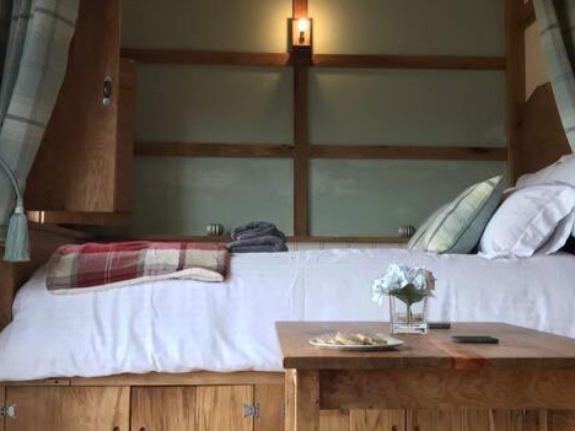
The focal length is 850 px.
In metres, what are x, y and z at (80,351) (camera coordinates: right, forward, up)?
(-0.70, 2.92, -0.46)

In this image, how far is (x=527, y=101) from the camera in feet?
15.0

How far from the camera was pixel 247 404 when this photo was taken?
297 cm

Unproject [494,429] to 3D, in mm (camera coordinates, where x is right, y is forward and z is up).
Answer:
(685, 2803, -705)

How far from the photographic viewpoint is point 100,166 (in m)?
3.32

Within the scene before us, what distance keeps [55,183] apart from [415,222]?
6.99 ft

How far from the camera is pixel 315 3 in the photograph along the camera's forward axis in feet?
15.6

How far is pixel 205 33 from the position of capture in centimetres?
473

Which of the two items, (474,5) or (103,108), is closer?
(103,108)

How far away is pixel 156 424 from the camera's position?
117 inches

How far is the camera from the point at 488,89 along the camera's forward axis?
4742mm

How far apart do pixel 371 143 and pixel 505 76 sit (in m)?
0.86

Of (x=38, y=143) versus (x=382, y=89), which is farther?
(x=382, y=89)

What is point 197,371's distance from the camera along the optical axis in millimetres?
2960

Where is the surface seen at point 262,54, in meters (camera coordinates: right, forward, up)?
(-0.14, 4.71, 0.90)

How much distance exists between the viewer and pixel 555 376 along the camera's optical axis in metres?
1.82

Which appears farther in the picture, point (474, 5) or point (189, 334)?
point (474, 5)

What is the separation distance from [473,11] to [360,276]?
7.63ft

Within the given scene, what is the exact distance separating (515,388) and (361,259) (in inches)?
53.2

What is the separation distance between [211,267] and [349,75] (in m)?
2.07

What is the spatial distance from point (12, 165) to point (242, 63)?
6.78ft
